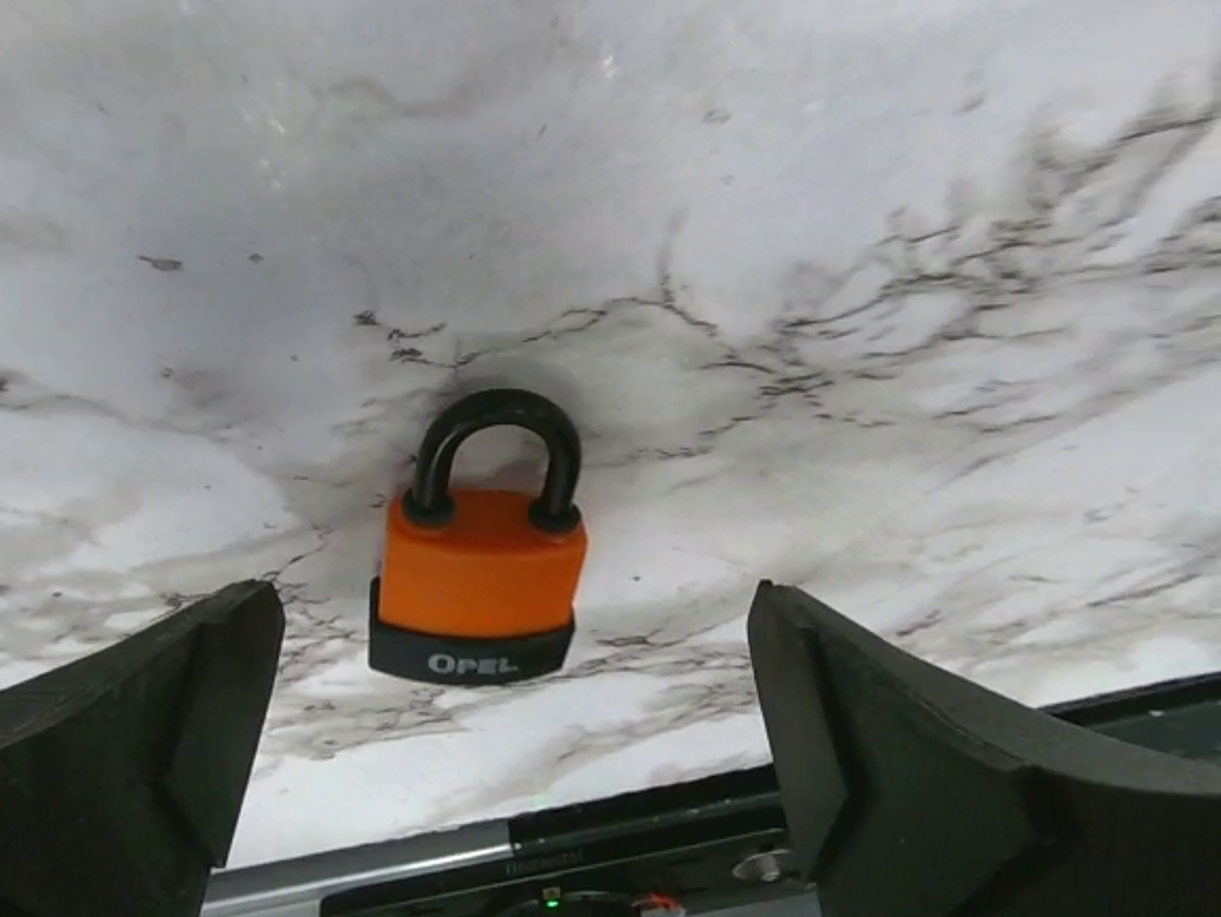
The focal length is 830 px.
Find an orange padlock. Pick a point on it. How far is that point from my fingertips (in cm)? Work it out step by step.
Where the fingertips would meet: at (514, 603), depth ≈ 14.9 cm
Orange padlock: at (482, 569), depth ≈ 16.7 cm
Forward = object depth - fingertip depth = 16.7 - 14.9 = 1.8 cm
Right of the fingertips ≈ -0.7 cm
Down from the fingertips ≈ -0.5 cm
Distance = √(forward² + right² + down²) = √(1.8² + (-0.7)² + (-0.5)²) = 2.0 cm
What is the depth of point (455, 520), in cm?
16.9
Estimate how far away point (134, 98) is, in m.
0.11
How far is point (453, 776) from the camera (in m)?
0.28
